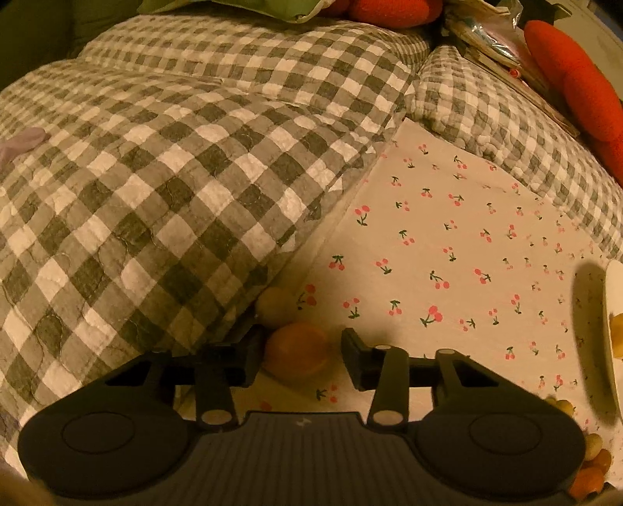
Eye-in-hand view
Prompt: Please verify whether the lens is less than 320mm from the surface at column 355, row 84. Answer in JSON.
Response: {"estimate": true}

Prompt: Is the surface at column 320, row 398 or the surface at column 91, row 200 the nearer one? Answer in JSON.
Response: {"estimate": "surface at column 91, row 200"}

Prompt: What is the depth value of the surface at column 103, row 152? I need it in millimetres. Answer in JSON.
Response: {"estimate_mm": 132}

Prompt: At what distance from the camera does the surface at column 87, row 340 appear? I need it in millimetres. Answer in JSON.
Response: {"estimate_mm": 101}

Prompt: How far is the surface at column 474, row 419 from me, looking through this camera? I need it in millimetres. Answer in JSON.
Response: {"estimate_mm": 53}

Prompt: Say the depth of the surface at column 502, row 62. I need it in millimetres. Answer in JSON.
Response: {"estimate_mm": 328}

